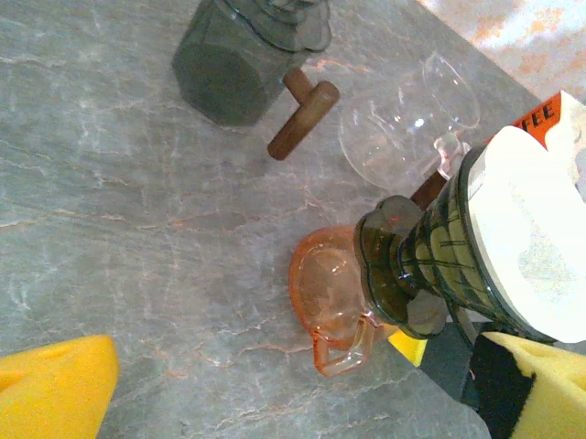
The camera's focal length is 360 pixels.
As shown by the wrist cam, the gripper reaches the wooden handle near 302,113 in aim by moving up.
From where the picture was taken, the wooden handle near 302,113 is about 270 mm away.
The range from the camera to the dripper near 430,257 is 190 mm.
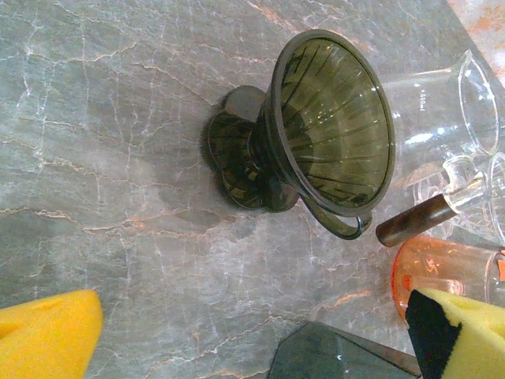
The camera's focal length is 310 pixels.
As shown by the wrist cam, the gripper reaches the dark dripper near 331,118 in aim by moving up.
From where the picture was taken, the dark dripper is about 217 mm away.
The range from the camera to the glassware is 376 mm.
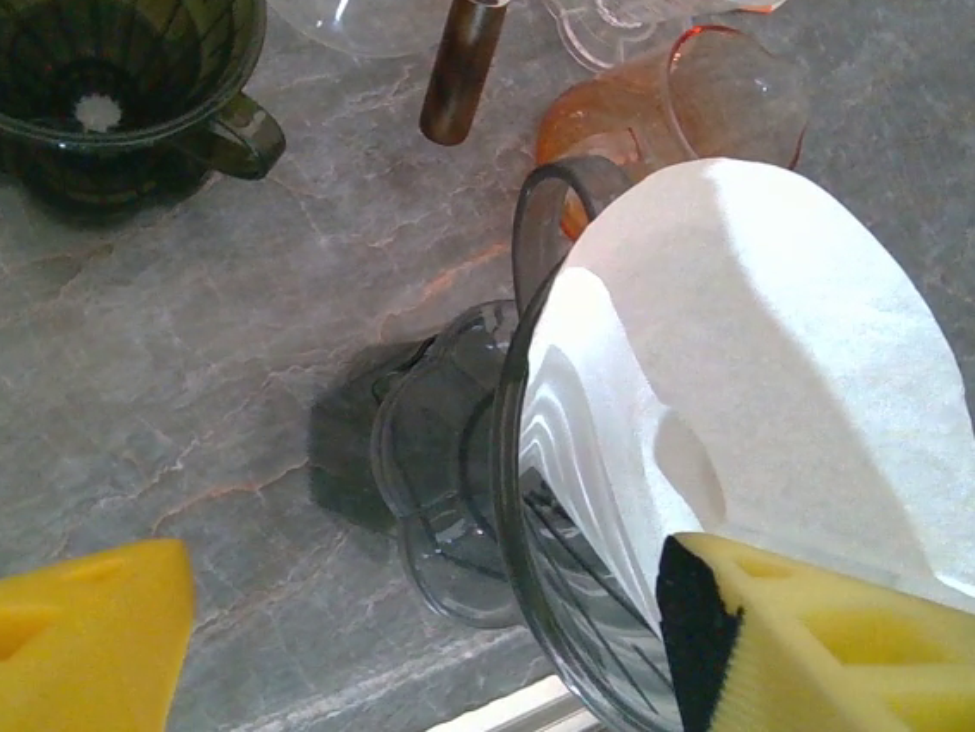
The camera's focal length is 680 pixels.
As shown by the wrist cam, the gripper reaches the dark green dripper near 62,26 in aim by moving up.
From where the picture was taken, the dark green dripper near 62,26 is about 242 mm away.
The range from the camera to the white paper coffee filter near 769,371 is 151 mm.
